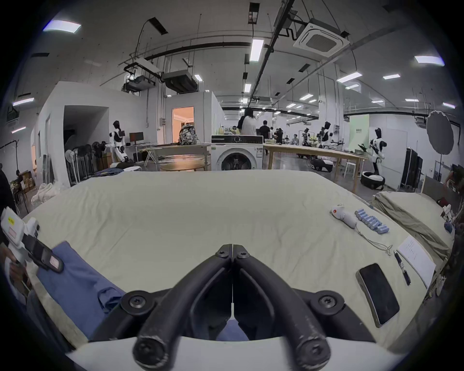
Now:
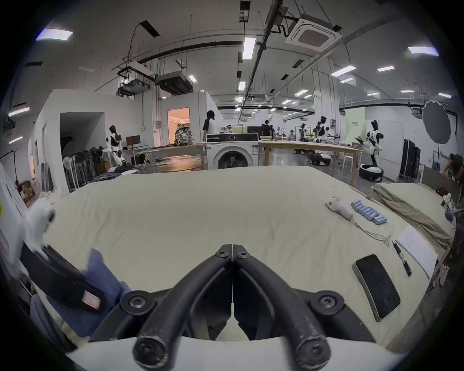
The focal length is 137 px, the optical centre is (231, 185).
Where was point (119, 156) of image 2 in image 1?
[122, 151]
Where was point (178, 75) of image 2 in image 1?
[184, 73]
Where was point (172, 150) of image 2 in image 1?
[175, 148]
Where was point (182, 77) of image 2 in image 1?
[188, 75]
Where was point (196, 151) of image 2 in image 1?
[200, 150]
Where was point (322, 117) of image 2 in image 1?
[327, 123]
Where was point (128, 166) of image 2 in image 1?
[130, 163]
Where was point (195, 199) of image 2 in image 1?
[200, 201]
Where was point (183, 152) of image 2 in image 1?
[187, 151]
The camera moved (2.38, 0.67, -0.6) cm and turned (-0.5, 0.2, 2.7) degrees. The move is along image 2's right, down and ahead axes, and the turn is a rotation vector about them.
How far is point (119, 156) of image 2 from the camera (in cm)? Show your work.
Match in image 1: (122, 151)
Lens distortion: too large to triangulate
Depth ≈ 299.3 cm
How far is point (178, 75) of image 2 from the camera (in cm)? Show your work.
Match in image 1: (184, 73)
Lens distortion: too large to triangulate
Depth ≈ 379.6 cm
